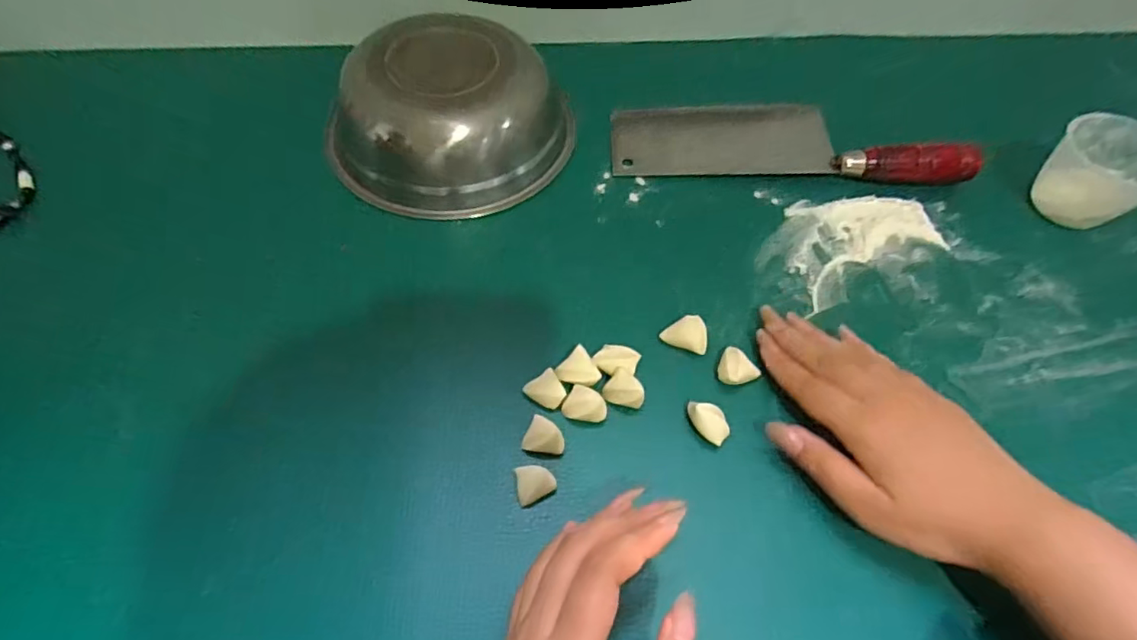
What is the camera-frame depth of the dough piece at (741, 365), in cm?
36.7
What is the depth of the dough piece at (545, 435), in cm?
34.5
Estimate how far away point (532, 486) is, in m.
0.32
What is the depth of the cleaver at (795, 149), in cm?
46.7
